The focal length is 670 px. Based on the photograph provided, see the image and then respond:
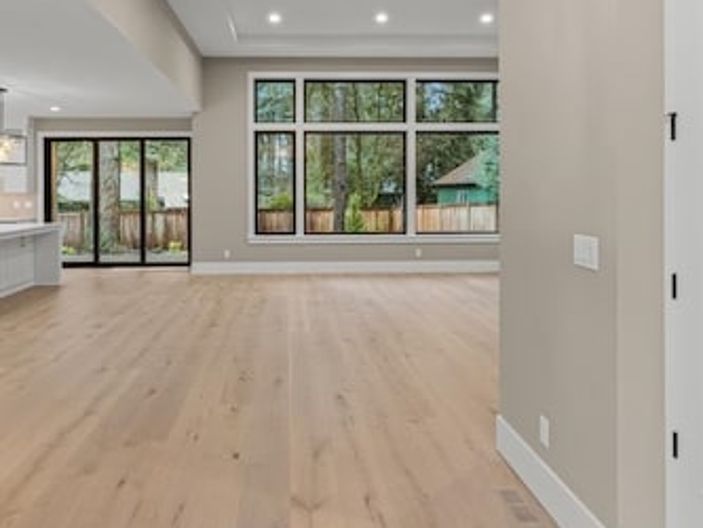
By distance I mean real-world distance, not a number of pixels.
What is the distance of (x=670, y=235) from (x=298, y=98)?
8492 mm

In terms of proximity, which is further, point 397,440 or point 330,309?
point 330,309

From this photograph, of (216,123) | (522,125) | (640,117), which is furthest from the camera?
(216,123)

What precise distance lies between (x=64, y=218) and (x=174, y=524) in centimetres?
997

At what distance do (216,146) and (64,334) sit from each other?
495 cm

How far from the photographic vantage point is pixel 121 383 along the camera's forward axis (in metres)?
4.61

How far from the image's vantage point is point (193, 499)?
2.95 m

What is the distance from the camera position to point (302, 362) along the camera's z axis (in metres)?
5.29

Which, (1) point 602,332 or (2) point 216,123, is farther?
(2) point 216,123

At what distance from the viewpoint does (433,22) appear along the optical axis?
843cm

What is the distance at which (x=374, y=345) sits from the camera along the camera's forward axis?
5.90 metres

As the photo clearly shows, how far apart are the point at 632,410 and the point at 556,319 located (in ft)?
1.78

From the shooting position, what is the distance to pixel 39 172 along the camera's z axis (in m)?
11.4

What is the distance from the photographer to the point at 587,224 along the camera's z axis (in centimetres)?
255

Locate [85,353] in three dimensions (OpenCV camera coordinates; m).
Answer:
(-2.16, 0.71, 5.41)

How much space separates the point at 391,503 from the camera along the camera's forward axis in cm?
298

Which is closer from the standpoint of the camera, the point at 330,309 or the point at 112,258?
the point at 330,309

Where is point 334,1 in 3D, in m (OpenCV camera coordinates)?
(-0.20, -2.96, 7.31)

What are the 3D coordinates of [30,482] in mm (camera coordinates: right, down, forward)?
(-1454, 977, 3070)

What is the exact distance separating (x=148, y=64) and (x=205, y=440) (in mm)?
4482

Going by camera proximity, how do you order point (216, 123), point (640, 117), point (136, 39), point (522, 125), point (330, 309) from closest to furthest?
point (640, 117), point (522, 125), point (136, 39), point (330, 309), point (216, 123)

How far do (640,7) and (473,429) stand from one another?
241 cm

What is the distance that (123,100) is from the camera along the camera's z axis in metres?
9.18
